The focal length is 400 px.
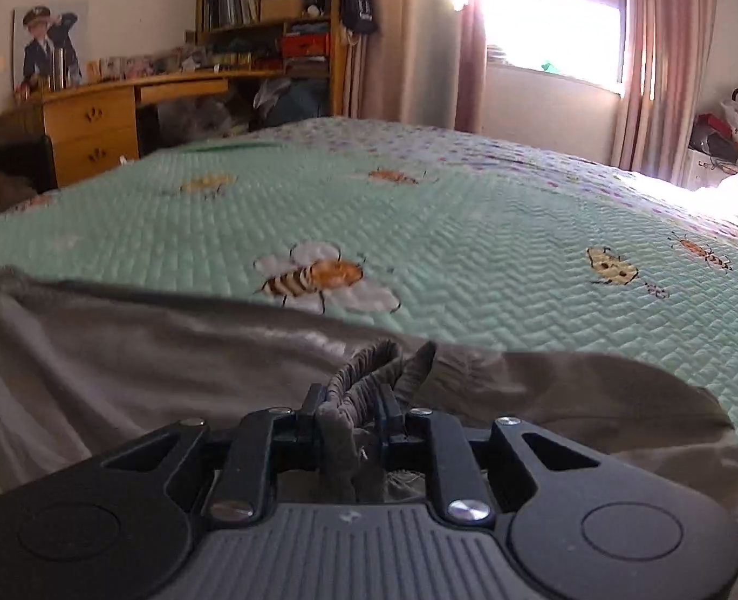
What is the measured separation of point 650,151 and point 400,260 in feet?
7.26

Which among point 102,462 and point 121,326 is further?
point 121,326

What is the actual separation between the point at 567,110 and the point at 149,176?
7.192ft

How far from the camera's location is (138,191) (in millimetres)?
540

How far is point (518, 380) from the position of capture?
19.3cm

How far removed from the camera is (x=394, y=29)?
1.88 m

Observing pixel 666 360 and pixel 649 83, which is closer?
pixel 666 360

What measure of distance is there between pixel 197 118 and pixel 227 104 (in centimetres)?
21.3

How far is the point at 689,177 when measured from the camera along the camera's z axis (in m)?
1.59

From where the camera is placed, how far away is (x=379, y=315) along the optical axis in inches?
11.53

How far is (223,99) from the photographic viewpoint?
6.382 ft

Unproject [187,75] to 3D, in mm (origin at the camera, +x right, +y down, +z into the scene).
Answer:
(-769, -963, 1407)

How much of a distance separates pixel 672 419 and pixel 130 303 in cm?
34.3

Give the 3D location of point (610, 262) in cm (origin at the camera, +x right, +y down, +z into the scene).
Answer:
(29.4, -4.5, 42.6)

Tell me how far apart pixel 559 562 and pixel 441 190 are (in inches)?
24.31

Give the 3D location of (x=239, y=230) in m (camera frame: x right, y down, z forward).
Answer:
(-0.141, -0.076, 0.419)

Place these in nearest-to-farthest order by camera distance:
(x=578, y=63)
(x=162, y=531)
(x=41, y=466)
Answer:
1. (x=162, y=531)
2. (x=41, y=466)
3. (x=578, y=63)

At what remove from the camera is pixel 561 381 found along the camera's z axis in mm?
192

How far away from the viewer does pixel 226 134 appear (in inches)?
77.78

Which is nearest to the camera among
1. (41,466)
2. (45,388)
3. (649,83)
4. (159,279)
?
(41,466)

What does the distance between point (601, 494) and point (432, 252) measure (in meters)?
0.35

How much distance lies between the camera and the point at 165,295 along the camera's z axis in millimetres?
268

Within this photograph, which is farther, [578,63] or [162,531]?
[578,63]
